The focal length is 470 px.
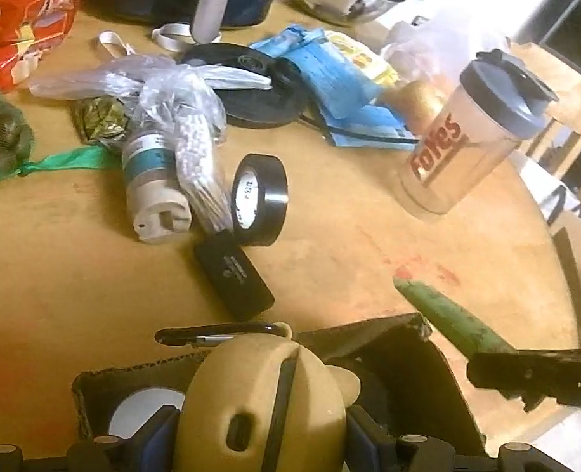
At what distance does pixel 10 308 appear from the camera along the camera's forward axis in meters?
0.28

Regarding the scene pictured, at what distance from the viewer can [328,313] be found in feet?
1.24

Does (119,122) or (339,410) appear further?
(119,122)

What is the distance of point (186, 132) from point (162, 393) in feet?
0.66

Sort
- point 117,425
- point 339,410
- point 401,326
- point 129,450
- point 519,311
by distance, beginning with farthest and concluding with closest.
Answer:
point 519,311 > point 401,326 > point 117,425 > point 339,410 > point 129,450

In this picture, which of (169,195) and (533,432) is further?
(533,432)

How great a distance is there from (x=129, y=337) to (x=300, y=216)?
19.5 cm

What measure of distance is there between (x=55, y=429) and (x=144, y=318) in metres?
0.10

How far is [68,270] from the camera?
0.31m

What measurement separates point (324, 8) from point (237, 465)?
751mm

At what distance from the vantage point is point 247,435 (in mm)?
109

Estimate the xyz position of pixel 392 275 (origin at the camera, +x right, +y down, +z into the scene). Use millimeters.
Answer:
(96, 36, 434)

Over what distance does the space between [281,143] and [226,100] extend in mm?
71

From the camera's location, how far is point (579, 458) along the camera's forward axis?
4.554 feet

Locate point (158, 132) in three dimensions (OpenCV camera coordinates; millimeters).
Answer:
(-103, -85, 361)

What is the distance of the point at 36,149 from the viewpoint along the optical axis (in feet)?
1.19

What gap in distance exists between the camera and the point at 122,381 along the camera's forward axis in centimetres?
21.0

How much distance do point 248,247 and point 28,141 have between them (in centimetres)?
20.4

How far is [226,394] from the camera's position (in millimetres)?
112

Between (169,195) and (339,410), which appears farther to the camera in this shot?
(169,195)

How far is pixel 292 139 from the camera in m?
0.50

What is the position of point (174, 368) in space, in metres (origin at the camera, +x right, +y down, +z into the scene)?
(-0.058, 0.065, 0.223)

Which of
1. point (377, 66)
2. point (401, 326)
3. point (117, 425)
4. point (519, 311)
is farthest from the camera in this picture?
point (377, 66)
